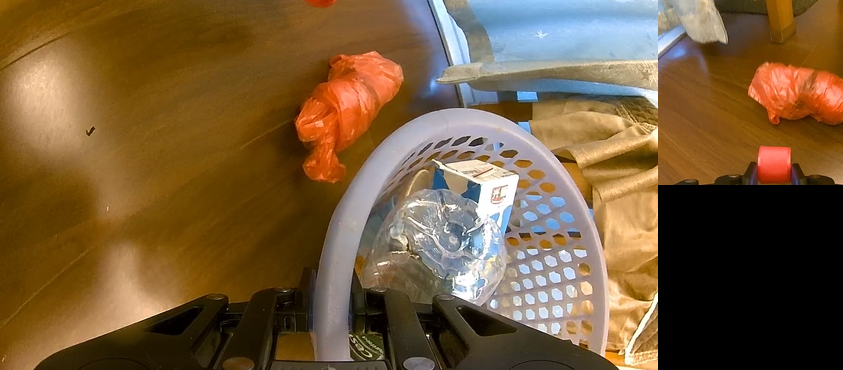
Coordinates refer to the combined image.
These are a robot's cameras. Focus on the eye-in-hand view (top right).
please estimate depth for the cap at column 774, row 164 14.1 cm
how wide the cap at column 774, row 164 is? 2.5 cm
